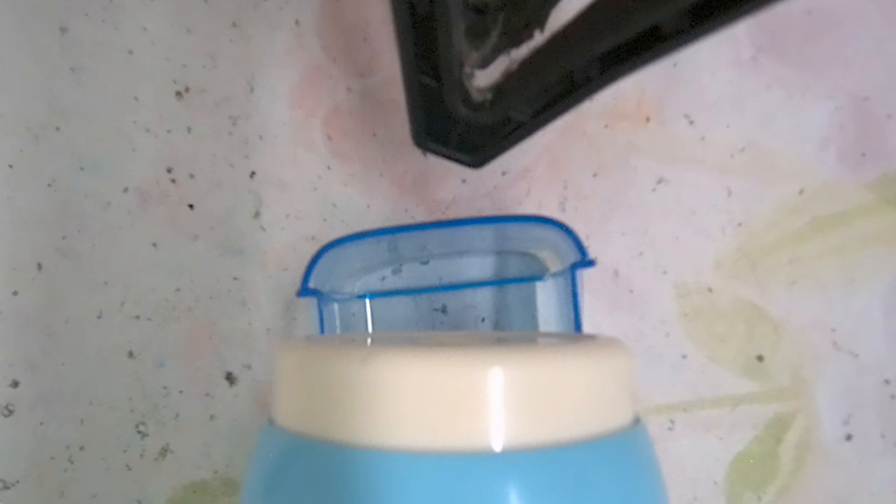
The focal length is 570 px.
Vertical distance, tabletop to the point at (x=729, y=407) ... 0.0 inches
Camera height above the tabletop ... 5.5 inches
